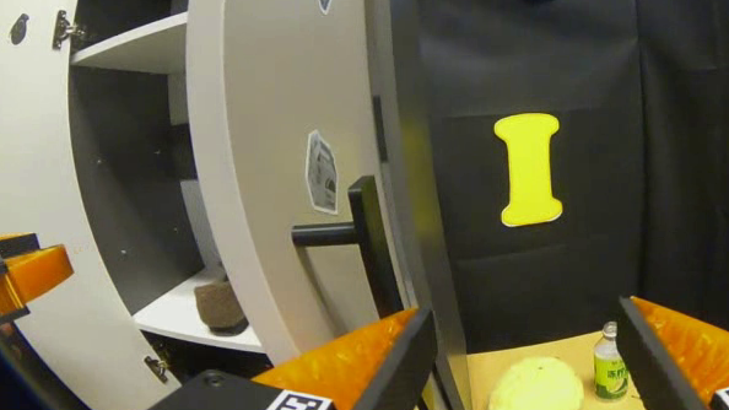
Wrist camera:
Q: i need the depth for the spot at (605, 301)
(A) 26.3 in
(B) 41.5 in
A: (B)
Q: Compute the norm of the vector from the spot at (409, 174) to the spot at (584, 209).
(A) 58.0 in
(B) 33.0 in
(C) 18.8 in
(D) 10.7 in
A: (B)
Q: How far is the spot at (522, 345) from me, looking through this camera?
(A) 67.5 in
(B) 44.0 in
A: (B)
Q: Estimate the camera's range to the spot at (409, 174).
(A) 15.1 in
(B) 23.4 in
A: (A)
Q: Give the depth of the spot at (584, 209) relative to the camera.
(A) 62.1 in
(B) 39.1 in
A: (B)
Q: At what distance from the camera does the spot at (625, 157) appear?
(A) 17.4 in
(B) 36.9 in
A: (B)
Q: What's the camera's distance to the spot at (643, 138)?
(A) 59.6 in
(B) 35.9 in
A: (B)
